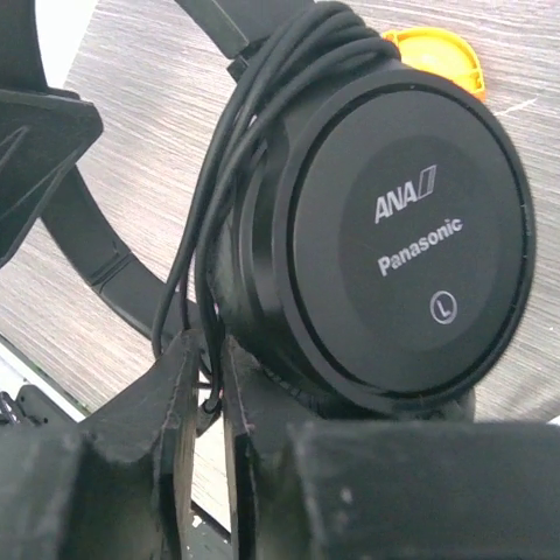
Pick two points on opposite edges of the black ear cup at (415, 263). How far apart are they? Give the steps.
Real size ~ 6.4 cm
Edge pixels: (244, 178), (520, 316)
Size in pixels = sqrt((520 - 244)**2 + (316 - 178)**2) = 309 px
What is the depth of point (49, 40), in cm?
60.5
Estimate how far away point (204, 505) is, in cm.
41.9
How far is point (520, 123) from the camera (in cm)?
33.0
